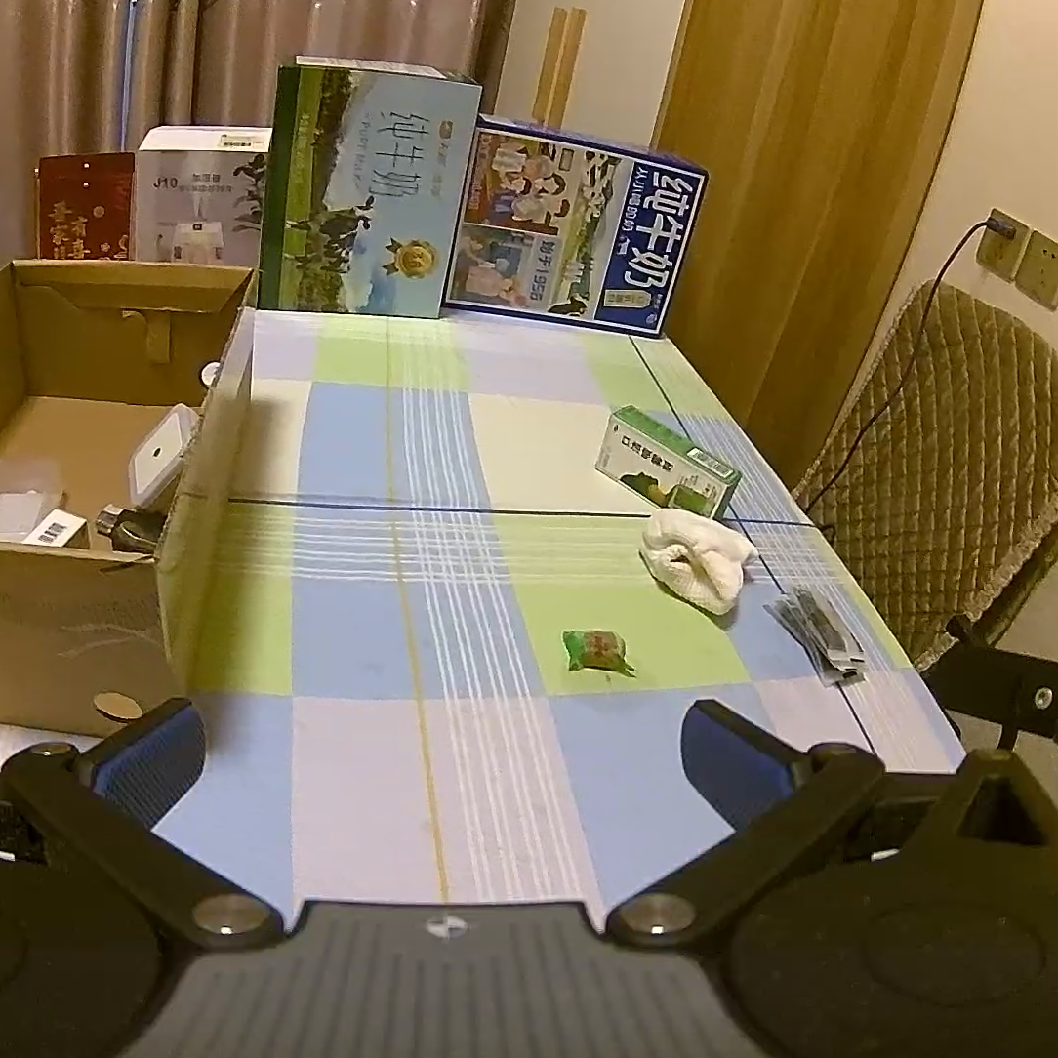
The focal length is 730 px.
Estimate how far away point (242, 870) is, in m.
0.304
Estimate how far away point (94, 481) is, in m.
0.496
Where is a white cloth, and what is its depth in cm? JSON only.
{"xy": [699, 558], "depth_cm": 48.8}
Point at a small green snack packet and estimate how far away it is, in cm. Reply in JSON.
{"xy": [601, 651], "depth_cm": 44.8}
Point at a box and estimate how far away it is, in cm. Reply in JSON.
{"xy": [60, 360], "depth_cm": 54.7}
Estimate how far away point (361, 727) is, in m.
0.383
